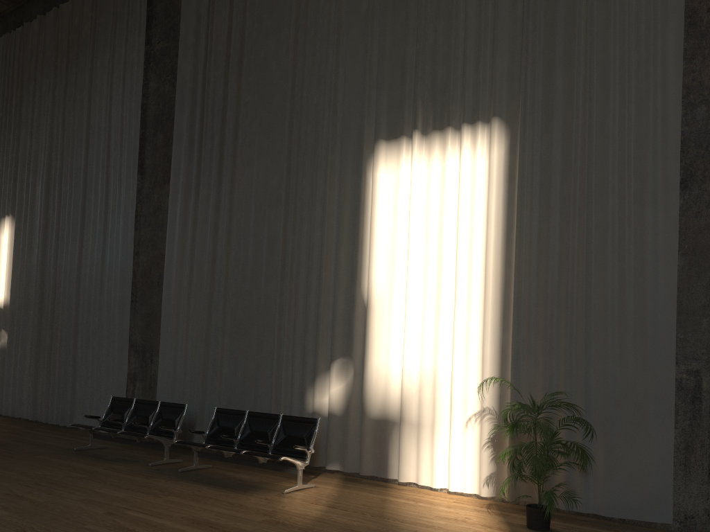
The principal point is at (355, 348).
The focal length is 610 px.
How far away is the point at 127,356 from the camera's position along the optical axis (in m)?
10.8

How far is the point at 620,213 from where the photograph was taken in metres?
6.27

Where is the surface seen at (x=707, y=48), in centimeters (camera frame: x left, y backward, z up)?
(-350, -604, 297)

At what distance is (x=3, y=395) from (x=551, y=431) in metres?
12.0

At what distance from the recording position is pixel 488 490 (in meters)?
6.89

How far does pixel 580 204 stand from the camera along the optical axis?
6492 mm

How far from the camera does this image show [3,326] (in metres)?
13.2

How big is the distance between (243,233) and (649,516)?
661cm

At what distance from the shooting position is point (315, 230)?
8489 millimetres

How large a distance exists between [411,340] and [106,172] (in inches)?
287

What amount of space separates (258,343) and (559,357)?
14.5ft

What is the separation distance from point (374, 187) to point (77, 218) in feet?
22.8

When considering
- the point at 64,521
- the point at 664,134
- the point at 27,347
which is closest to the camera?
the point at 64,521

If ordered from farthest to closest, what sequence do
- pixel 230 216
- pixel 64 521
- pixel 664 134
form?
pixel 230 216 → pixel 664 134 → pixel 64 521

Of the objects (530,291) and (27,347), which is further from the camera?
(27,347)

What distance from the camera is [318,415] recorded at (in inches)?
327

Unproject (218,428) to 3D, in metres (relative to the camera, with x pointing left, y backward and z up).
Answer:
(1.85, -8.25, -1.09)

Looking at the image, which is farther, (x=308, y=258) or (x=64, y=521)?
(x=308, y=258)

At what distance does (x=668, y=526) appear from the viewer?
6.02m

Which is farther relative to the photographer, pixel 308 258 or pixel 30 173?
pixel 30 173

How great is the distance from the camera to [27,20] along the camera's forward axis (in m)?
13.7

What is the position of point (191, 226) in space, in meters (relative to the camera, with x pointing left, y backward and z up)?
(2.65, -9.89, 1.98)

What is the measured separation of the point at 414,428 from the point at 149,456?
4123mm
